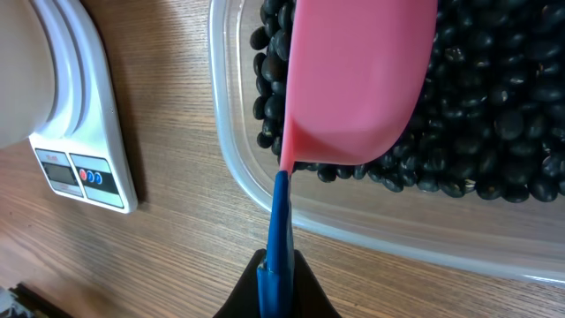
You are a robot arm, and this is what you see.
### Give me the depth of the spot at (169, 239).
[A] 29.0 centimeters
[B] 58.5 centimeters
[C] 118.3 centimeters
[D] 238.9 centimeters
A

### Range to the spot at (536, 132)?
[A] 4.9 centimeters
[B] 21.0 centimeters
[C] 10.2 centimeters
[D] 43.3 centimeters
C

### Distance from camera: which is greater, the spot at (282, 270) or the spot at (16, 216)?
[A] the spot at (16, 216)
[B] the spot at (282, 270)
A

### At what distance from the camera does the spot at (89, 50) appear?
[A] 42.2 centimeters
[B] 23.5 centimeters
B

